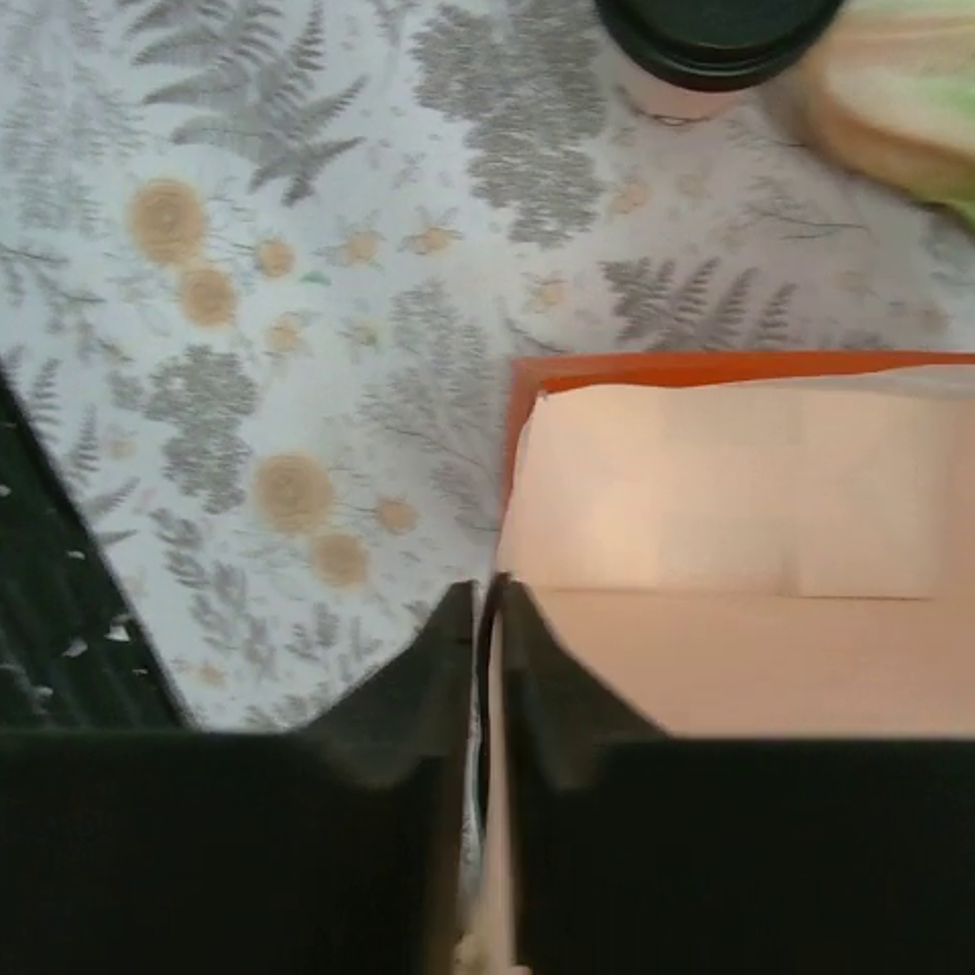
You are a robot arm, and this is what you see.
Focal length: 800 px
- fingertip distance (the black lid near (701, 43)): 0.205 meters.
